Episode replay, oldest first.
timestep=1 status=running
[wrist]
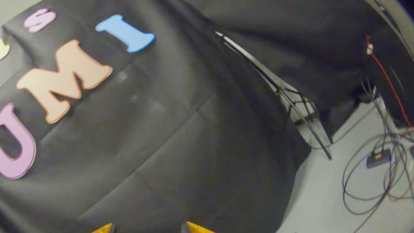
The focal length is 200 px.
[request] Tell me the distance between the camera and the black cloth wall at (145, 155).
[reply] 64.5 cm.
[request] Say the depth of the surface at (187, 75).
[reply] 77.9 cm.
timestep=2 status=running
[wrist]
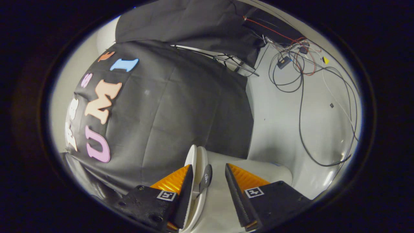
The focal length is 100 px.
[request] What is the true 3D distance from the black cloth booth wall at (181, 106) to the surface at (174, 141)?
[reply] 21.9 cm.
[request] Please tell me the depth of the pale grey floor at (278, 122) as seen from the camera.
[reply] 38.2 cm.
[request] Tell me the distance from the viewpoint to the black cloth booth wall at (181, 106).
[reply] 56.1 cm.
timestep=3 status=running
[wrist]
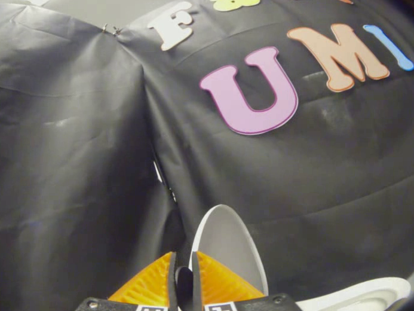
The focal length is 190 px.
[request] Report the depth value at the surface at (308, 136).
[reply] 51.1 cm.
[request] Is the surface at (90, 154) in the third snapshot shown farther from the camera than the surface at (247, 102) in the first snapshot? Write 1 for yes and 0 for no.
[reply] 0
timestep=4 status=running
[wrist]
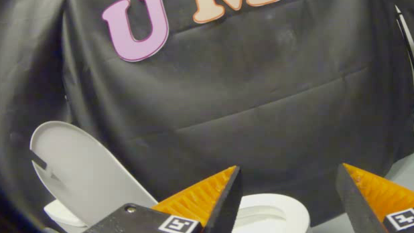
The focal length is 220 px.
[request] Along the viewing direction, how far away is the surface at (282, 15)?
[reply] 63.8 cm.
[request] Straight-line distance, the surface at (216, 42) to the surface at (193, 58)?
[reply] 9.9 cm.
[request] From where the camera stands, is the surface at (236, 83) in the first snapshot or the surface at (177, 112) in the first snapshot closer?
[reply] The surface at (177, 112) in the first snapshot.
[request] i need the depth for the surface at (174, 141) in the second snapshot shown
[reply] 52.8 cm.
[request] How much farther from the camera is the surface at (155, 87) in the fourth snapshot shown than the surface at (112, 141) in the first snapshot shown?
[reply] 11.2 cm.
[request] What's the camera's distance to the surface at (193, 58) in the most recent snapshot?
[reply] 70.8 cm.
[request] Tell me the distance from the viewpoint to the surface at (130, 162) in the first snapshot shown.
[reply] 62.1 cm.
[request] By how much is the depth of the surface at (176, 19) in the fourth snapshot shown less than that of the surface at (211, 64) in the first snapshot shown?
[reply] 14.2 cm.
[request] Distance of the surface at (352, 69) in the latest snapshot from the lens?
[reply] 62.0 cm.
